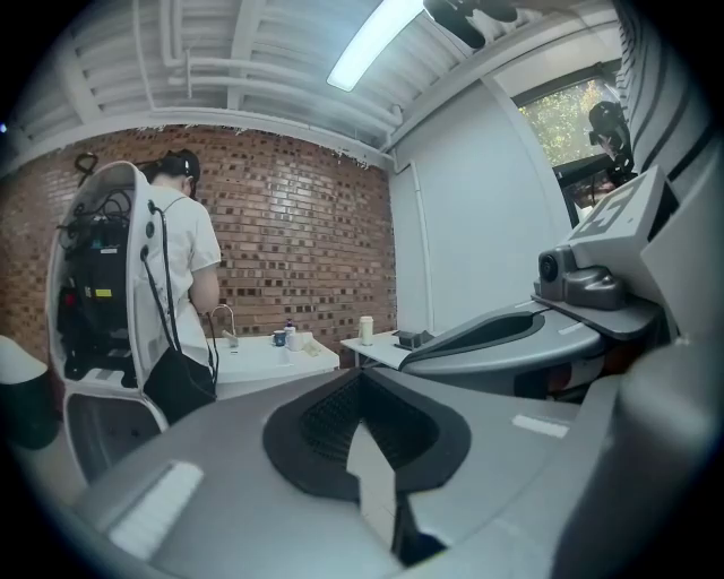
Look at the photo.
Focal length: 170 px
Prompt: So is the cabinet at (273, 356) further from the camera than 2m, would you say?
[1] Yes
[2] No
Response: [2]

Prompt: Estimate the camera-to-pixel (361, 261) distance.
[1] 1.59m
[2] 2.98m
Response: [1]

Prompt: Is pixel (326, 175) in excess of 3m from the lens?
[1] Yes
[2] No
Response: [2]

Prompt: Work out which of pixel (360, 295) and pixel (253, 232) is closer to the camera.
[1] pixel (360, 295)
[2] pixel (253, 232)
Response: [2]

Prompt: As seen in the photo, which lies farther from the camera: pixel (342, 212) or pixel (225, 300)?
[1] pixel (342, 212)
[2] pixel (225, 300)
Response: [1]

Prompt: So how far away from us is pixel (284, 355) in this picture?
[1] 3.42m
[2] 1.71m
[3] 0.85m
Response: [3]

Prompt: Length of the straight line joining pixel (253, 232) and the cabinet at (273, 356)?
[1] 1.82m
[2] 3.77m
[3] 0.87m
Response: [3]

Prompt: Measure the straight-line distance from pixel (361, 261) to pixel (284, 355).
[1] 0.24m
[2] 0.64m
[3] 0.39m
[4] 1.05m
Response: [4]

